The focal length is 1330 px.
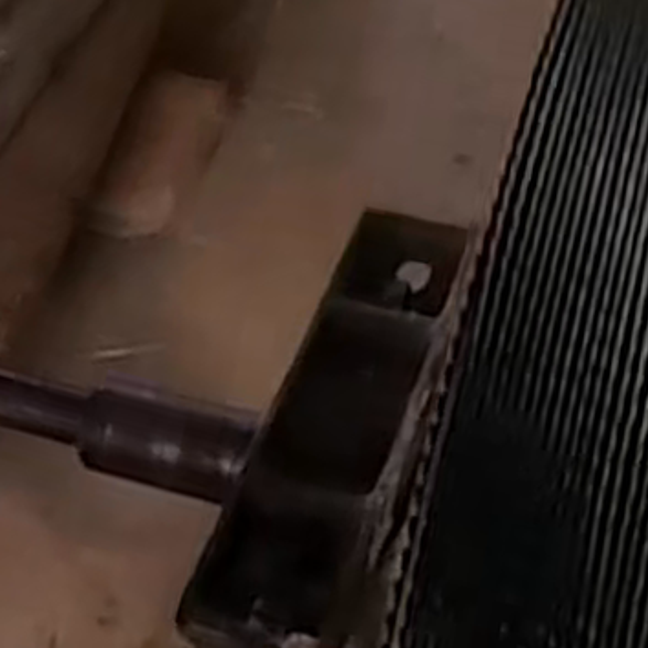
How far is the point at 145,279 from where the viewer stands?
1.301m

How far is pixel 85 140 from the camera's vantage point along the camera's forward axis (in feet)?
4.250

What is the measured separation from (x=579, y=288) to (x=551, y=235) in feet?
0.053

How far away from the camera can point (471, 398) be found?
33.0 cm

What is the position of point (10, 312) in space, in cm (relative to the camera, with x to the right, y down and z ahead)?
(-28.0, -1.1, 118.5)

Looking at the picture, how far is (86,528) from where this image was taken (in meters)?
1.117

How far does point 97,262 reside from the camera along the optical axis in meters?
1.272

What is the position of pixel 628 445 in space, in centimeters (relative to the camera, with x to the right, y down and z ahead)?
(7.3, 2.9, 32.4)

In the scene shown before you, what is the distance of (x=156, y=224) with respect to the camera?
133.1 cm

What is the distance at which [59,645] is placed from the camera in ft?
3.454

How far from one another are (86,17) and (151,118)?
0.121m

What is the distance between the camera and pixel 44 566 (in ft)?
3.602

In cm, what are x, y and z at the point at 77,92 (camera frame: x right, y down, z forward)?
(-24.5, -23.0, 130.3)

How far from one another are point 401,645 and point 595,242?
110 mm

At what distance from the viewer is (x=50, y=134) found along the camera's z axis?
126.6 centimetres
